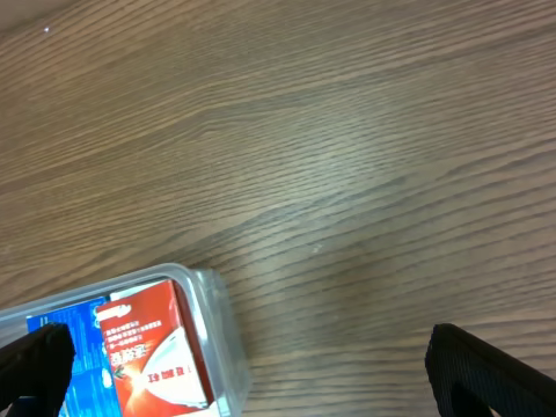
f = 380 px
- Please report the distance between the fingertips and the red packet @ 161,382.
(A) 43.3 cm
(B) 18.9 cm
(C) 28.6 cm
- B
